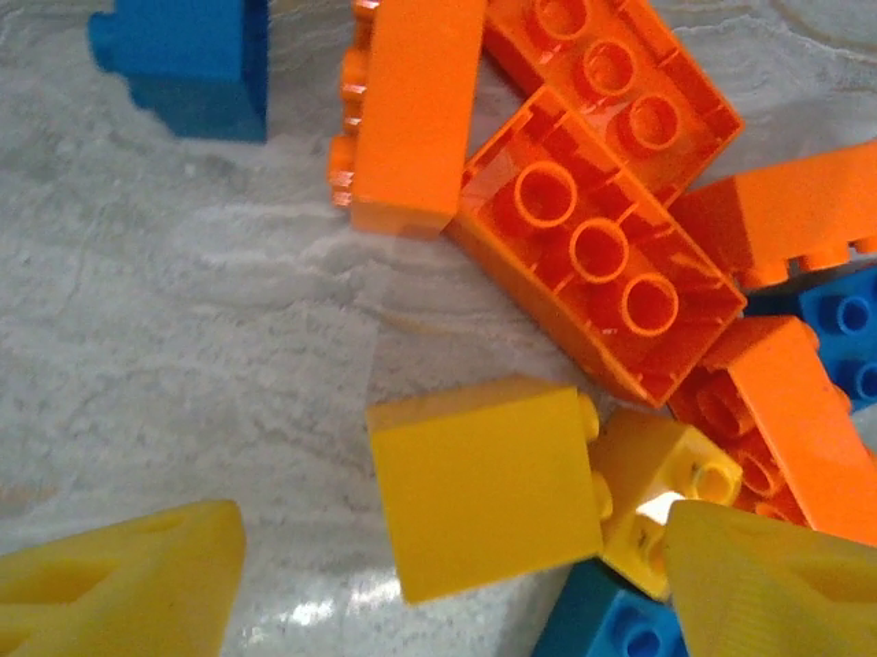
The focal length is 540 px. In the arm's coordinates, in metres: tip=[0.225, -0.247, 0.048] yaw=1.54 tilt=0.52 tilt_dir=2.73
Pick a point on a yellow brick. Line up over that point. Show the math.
Yellow brick: at (480, 486)
Where the gripper would land: (450, 528)
Gap right in the picture ≈ 0.005 m
Gap up in the picture ≈ 0.007 m
Picture right, in the arm's axes = (cos(yaw), sin(yaw)) = (cos(1.54), sin(1.54)) = (0.031, 1.000)
Picture up, in the arm's axes = (-sin(yaw), cos(yaw)) = (-1.000, 0.031)
Move = gap right × picture right + gap up × picture up = 0.005 × (0.031, 1.000) + 0.007 × (-1.000, 0.031) = (-0.007, 0.005) m
Target = tip + move = (0.225, -0.247) + (-0.007, 0.005) = (0.218, -0.242) m
Length of the move = √((-0.007)² + 0.005²) = 0.009 m
Lined up before the move (within 0.02 m)? 0.009 < 0.02, so yes
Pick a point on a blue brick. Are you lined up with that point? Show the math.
Blue brick: at (185, 62)
Where the gripper would land: (450, 528)
Gap right in the picture ≈ -0.044 m
Gap up in the picture ≈ 0.079 m
Picture right, in the arm's axes = (cos(yaw), sin(yaw)) = (cos(1.54), sin(1.54)) = (0.031, 1.000)
Picture up, in the arm's axes = (-sin(yaw), cos(yaw)) = (-1.000, 0.031)
Move = gap right × picture right + gap up × picture up = -0.044 × (0.031, 1.000) + 0.079 × (-1.000, 0.031) = (-0.080, -0.042) m
Target = tip + move = (0.225, -0.247) + (-0.080, -0.042) = (0.145, -0.289) m
Length of the move = √((-0.080)² + (-0.042)²) = 0.090 m
Lined up (within 0.02 m)? 0.090 ≥ 0.02, so no
